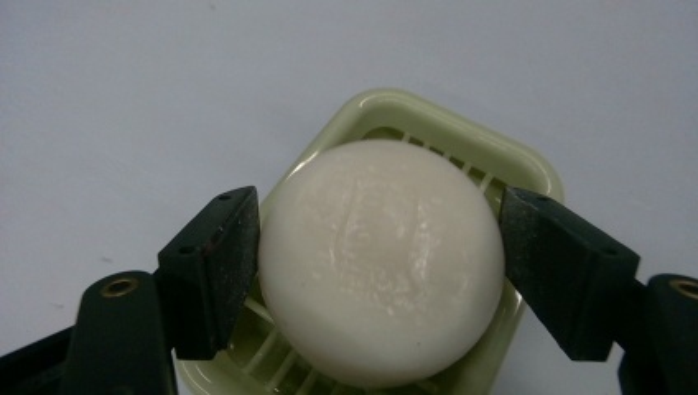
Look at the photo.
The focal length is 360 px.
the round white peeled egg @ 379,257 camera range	8 centimeters
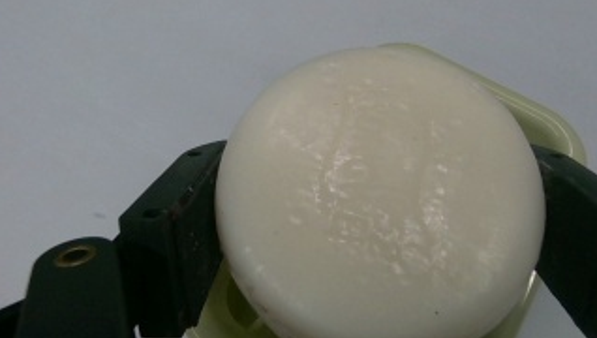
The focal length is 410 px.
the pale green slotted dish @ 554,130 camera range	13 centimeters
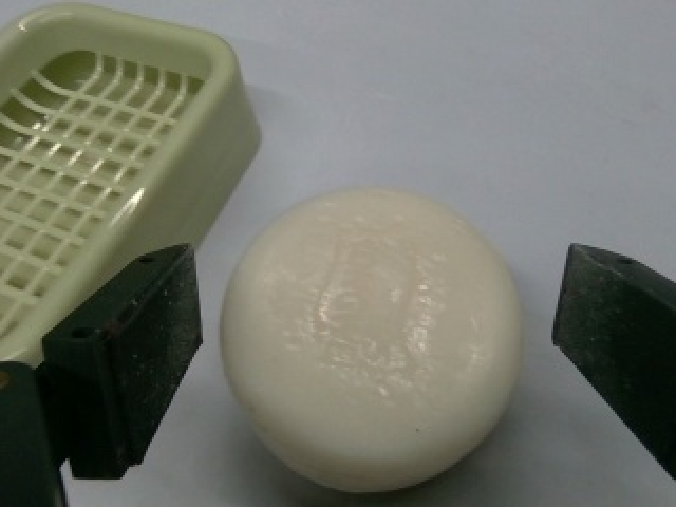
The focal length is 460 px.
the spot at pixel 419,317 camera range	9 centimeters
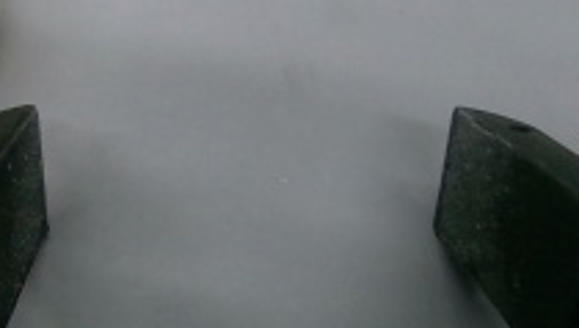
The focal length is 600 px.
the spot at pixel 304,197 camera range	11 centimeters
